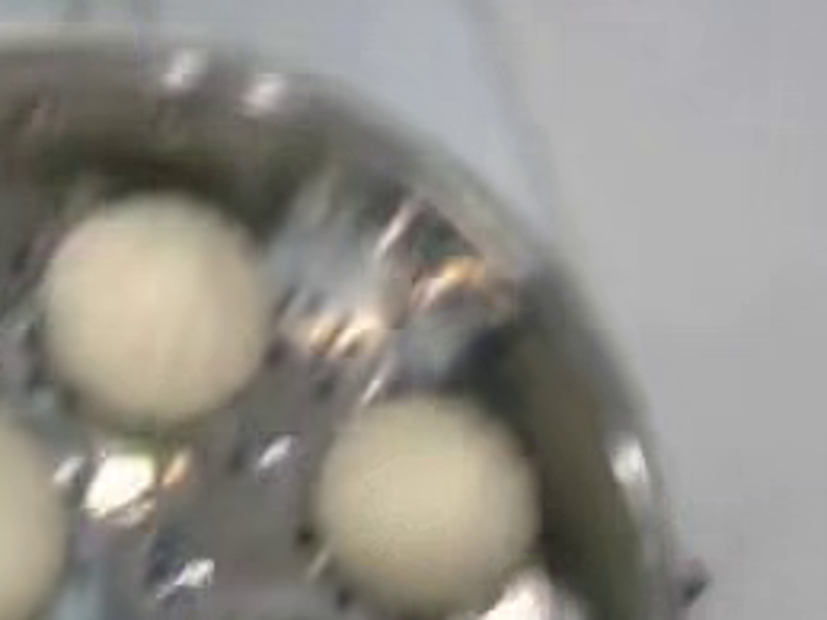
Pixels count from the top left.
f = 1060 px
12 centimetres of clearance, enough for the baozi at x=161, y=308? yes
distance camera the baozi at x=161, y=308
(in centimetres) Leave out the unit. 32.6
